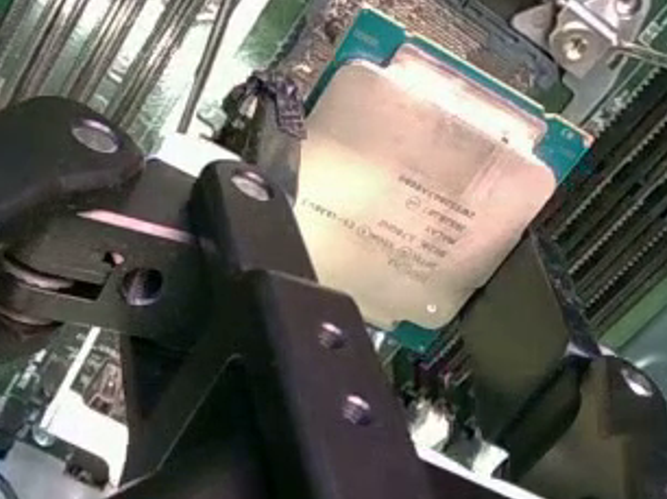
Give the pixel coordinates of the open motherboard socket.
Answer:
(402, 9)

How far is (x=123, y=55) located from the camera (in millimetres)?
185

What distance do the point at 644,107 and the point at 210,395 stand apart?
136 millimetres

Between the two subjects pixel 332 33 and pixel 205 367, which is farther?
pixel 332 33

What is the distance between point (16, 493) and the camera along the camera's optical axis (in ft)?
0.79

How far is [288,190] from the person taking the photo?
0.13 metres

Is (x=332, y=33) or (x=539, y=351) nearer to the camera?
(x=539, y=351)

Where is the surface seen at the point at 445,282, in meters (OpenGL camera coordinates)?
(0.021, -0.006, -0.159)

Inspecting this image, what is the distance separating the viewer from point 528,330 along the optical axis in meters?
0.14

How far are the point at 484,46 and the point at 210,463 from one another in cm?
13.0

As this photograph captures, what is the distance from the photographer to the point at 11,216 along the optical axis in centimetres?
8.9

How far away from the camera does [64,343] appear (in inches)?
9.06

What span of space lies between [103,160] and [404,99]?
2.18 inches

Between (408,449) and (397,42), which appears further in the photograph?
(397,42)

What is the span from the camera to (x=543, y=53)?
0.18m

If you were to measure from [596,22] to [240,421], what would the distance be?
0.13 metres

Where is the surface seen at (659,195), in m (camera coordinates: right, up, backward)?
(0.075, 0.013, -0.200)

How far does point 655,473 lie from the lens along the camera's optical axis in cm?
9.8
